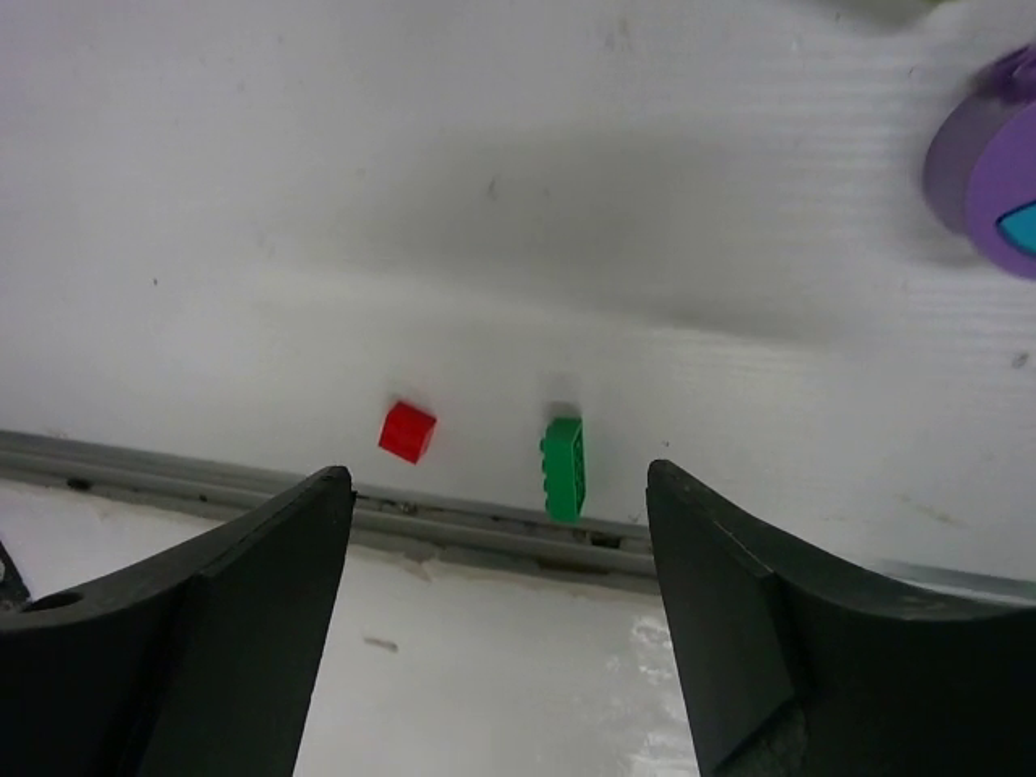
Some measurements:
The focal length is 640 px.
At full length, the small green brick at pixel [562, 437] measures close to 3.5 centimetres.
Looking through the camera, the small green brick at pixel [562, 437] is about 20.6 centimetres away.
Measured across, the small green brick at pixel [562, 437] comes to 1.3 centimetres.
